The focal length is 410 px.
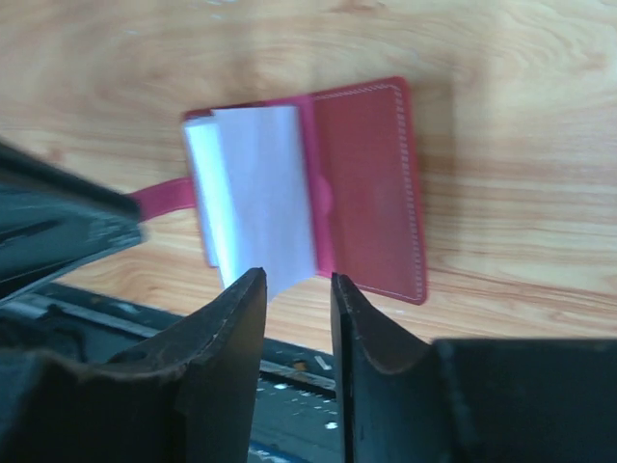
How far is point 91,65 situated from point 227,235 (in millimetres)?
183

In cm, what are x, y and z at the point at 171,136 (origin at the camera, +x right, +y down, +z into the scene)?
(-9.1, -6.3, 27.4)

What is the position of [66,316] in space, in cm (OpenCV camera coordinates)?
(-22.3, 7.9, 38.1)

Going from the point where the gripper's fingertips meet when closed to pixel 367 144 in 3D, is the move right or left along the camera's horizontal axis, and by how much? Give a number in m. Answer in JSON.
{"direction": "right", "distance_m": 0.033}

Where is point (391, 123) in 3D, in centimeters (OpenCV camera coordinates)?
(3.9, -5.0, 19.0)

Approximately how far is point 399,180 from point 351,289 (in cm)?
9.1

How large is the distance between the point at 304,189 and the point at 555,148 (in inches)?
4.86

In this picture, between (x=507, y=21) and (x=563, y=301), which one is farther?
(x=563, y=301)

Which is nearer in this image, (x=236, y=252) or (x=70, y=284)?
(x=236, y=252)

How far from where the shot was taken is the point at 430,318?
0.756ft

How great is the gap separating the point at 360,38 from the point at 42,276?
18.5 cm

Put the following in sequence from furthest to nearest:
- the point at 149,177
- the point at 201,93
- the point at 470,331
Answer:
1. the point at 149,177
2. the point at 201,93
3. the point at 470,331

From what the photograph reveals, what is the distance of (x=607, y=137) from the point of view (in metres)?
0.174

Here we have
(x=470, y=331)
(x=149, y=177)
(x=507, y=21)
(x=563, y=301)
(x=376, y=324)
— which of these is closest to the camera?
(x=376, y=324)

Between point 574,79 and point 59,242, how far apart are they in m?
0.233

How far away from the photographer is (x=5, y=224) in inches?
6.56

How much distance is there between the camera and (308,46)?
0.719 ft

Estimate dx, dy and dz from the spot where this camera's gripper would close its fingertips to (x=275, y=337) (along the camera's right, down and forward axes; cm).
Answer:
(-1.8, 5.4, 13.2)

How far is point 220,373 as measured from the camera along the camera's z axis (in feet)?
0.274

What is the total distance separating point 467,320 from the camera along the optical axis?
8.74 inches

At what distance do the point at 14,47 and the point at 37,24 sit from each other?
1.32 inches

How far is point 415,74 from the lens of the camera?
7.88 inches

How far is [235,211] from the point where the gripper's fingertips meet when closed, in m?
0.068

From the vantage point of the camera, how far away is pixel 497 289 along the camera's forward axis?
211mm

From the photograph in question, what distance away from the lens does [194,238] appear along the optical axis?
11.39 inches

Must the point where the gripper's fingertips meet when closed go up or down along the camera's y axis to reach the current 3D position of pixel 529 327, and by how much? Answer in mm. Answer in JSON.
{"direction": "down", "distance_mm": 32}

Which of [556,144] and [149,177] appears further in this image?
[149,177]
